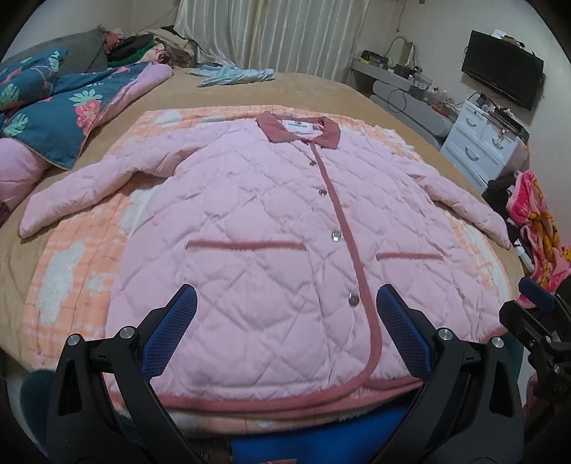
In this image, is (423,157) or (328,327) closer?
(328,327)

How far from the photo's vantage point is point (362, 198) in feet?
1.24

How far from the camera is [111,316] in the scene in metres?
0.16

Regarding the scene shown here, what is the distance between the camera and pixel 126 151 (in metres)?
0.38

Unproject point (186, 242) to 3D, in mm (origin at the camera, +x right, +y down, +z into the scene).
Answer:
(-118, 17, 245)

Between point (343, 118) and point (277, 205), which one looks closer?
point (277, 205)

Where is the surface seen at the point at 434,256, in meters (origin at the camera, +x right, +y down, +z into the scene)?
(0.245, 0.048, 0.299)

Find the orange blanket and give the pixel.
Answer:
(79, 264)

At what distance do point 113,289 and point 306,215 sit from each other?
27.4 cm

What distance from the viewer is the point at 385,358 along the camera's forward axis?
19.3cm

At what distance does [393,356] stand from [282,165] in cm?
36.9

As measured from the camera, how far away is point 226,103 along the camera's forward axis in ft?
2.33

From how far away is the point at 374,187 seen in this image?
16.24 inches

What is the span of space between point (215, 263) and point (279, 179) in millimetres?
203

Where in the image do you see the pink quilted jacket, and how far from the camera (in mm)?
(271, 250), 254 mm

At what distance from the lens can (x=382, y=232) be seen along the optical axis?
1.053 feet

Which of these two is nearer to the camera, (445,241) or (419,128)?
(445,241)

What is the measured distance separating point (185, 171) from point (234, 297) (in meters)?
0.25

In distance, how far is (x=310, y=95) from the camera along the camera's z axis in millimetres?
948
